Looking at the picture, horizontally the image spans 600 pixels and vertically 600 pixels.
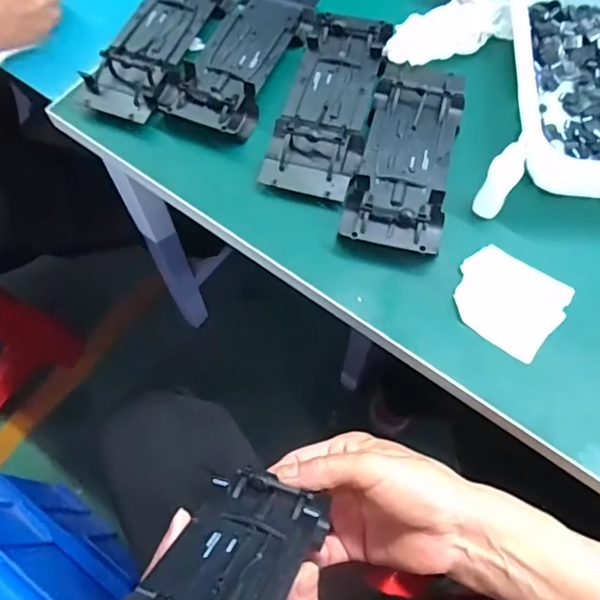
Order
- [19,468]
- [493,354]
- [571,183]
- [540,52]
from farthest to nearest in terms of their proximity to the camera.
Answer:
[19,468], [540,52], [571,183], [493,354]

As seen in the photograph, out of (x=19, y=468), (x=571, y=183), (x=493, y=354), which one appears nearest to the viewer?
(x=493, y=354)

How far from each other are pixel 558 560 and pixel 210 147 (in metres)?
0.401

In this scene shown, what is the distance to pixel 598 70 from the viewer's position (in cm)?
47.9

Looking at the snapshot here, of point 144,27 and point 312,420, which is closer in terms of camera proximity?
point 144,27

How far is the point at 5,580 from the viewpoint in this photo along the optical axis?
499 millimetres

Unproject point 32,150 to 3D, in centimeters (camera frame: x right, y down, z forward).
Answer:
(-34.9, -19.5, 68.7)

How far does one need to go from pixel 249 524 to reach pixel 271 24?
42.9 cm

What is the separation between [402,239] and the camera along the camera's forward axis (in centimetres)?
39.3

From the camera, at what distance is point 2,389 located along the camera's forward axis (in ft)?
3.170

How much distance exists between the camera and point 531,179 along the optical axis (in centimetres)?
42.9

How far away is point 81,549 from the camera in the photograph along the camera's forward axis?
0.755 m

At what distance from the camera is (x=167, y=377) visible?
119.5 centimetres

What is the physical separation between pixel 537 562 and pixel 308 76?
406mm

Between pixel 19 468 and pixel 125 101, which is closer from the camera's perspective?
pixel 125 101

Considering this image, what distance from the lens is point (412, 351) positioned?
37.8cm

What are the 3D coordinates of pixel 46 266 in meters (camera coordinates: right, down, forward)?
(-0.498, -0.066, 1.034)

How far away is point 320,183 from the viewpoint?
42.4 centimetres

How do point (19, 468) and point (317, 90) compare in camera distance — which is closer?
point (317, 90)

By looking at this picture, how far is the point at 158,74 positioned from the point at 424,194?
0.259 metres

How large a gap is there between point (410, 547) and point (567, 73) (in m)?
0.422

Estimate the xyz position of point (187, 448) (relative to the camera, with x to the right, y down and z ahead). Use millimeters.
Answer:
(-114, 151, 537)

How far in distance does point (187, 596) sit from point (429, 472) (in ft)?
0.543
